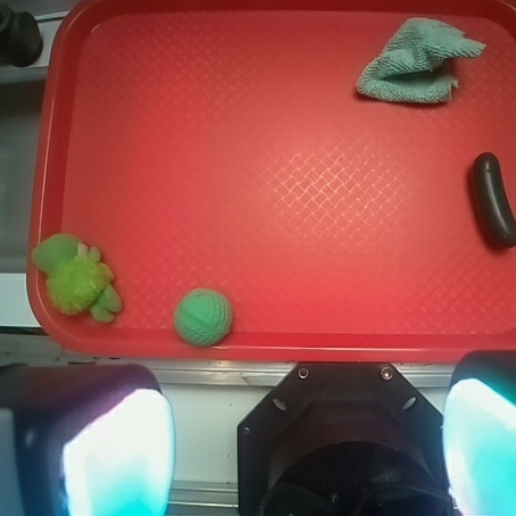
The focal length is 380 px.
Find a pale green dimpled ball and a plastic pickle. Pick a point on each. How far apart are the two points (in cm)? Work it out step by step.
Pale green dimpled ball: at (202, 317), depth ~ 27.4 cm
Plastic pickle: at (493, 199), depth ~ 28.9 cm
Difference across the image ~ 24.0 cm
Depth difference = 28.9 - 27.4 = 1.5 cm
Total distance = sqrt(difference across the image**2 + depth difference**2) = sqrt(24.0**2 + 1.5**2) = 24.0 cm
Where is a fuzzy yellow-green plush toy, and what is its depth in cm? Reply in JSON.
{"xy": [75, 276], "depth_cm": 28.2}
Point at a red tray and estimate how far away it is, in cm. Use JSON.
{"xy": [293, 106], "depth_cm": 31.6}
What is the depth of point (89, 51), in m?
0.32
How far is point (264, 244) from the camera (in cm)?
30.4
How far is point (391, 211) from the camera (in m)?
0.31
